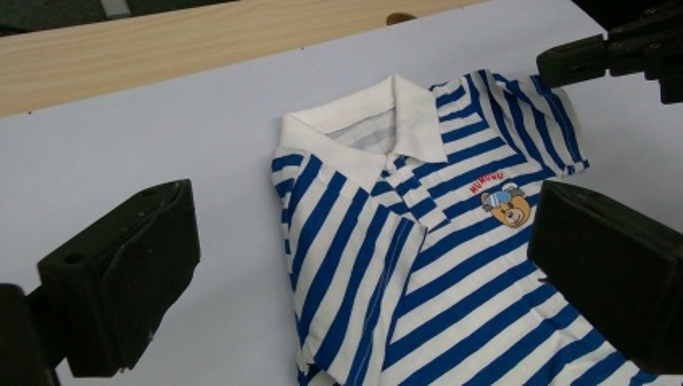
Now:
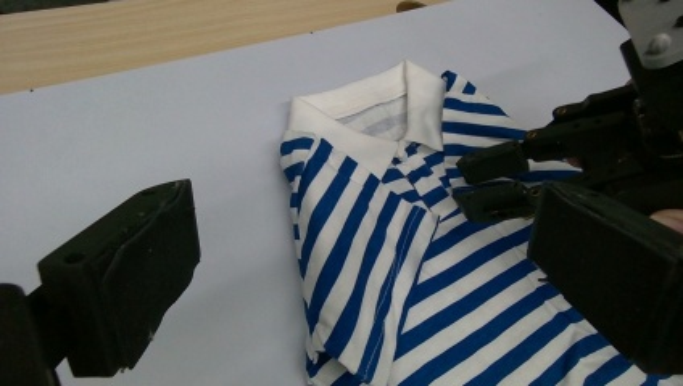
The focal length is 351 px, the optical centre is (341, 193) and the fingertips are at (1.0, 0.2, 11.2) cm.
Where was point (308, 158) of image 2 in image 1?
[299, 174]
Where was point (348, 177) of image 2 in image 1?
[338, 192]
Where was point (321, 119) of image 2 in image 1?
[311, 135]
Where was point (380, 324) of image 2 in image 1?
[369, 335]
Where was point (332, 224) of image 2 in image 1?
[322, 238]
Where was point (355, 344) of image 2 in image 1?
[343, 356]
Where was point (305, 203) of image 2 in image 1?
[295, 218]
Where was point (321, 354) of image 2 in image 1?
[311, 366]
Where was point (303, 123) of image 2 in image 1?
[293, 139]
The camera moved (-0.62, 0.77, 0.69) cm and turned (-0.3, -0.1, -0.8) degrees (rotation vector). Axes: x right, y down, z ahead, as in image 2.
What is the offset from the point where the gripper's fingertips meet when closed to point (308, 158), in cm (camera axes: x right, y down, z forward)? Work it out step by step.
Match in image 1: (299, 174)
Lens distortion: small
With the camera's turn undone = (299, 174) rotated by (0.3, 0.1, 0.8) degrees = (300, 172)
Shift in y = 172 - 158 = 14 px
Pixels from centre = 172 - 193 = -21 px
Depth = (focal length * move down - pixels from centre * move ahead) / shift = (351 * 0.77 - (-21) * 0.69) / 14 = (270.27 - (-14.49)) / 14 = 284.76 / 14 = 20.3 cm
Right of the camera = (x - centre x) * depth / focal length = (308 - 341) * 20.3 / 351 = -1.9 cm
Down from the camera = (y - centre y) * depth / focal length = (158 - 193) * 20.3 / 351 = -2.0 cm
Offset = (right, down, depth) - fingertips = (-1.9, -2.0, 20.3) - (1.0, 0.2, 11.2) = (-2.9, -2.2, 9.1) cm
If I closed now, would that point be between the fingertips? no
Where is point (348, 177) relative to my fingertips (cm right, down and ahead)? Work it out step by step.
Match in image 1: (338, 192)
Lens distortion: small
With the camera's turn undone = (338, 192) rotated by (0.3, 0.1, 0.8) degrees = (339, 190)
Shift in y = 190 - 177 = 13 px
Pixels from centre = 190 - 193 = -3 px
Depth = (focal length * move down - pixels from centre * move ahead) / shift = (351 * 0.77 - (-3) * 0.69) / 13 = (270.27 - (-2.07)) / 13 = 272.34 / 13 = 20.9 cm
Right of the camera = (x - centre x) * depth / focal length = (348 - 341) * 20.9 / 351 = 0.4 cm
Down from the camera = (y - centre y) * depth / focal length = (177 - 193) * 20.9 / 351 = -1.0 cm
Offset = (right, down, depth) - fingertips = (0.4, -1.0, 20.9) - (1.0, 0.2, 11.2) = (-0.6, -1.2, 9.7) cm
If I closed now, would that point be between the fingertips? no
